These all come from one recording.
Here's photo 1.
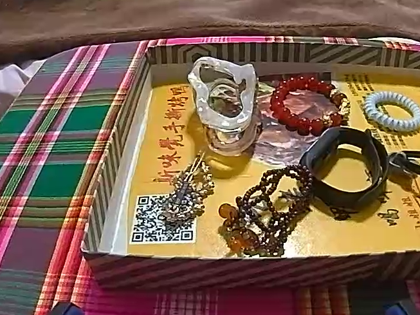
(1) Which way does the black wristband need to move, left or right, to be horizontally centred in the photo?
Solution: left
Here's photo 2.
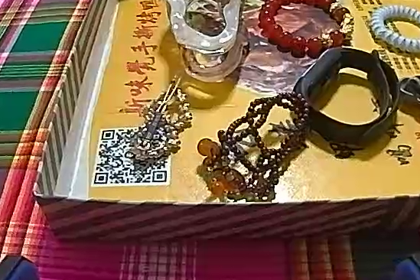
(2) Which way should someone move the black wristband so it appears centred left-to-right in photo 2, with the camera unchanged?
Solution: left
